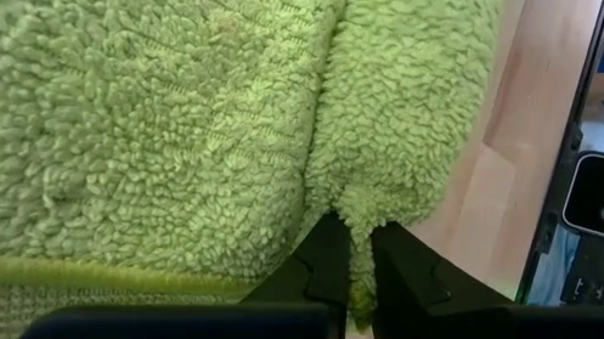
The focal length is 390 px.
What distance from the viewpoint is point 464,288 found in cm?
6.3

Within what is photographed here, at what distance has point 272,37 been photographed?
0.09m

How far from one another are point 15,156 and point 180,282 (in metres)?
0.04

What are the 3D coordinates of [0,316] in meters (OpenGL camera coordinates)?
(-0.049, -0.024, -0.068)

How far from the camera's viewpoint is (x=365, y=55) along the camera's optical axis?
0.10 meters

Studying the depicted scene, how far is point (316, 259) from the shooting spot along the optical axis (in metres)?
0.07

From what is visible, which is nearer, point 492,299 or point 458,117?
point 492,299

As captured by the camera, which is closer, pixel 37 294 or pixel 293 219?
pixel 37 294

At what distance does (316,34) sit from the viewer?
0.09m

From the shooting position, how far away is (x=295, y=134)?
94 mm

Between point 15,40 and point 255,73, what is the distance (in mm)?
44

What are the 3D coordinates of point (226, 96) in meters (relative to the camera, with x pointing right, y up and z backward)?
(-0.017, 0.016, -0.088)

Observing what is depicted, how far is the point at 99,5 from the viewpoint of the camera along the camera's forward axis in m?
0.07

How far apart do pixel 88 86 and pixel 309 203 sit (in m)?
0.05

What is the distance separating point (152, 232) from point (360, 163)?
0.157 feet

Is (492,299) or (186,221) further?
(186,221)

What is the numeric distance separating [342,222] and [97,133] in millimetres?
53

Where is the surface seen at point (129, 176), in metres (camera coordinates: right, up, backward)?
(-0.033, -0.001, -0.078)

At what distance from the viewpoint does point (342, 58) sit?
97 millimetres

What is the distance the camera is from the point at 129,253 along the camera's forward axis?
80 millimetres

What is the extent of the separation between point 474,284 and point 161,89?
69mm
